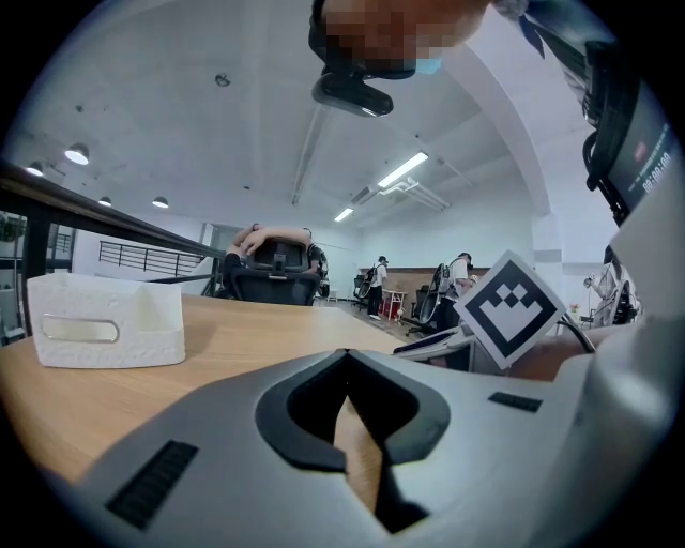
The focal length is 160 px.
**Work out which of the surface at [233, 307] and the surface at [470, 176] is closer to the camera.**
the surface at [233, 307]

**Say how far the surface at [454, 247] is from the surface at [397, 222]. I need it in m.**
about 2.02m

**Is it the surface at [397, 222] or the surface at [454, 247] that's farther from the camera?**
the surface at [397, 222]

**Which sits further from the lens, the surface at [363, 195] or the surface at [258, 350]?**
the surface at [363, 195]

**Tell me the distance between the camera and the surface at [252, 135]. I need it in m.**
about 2.50m

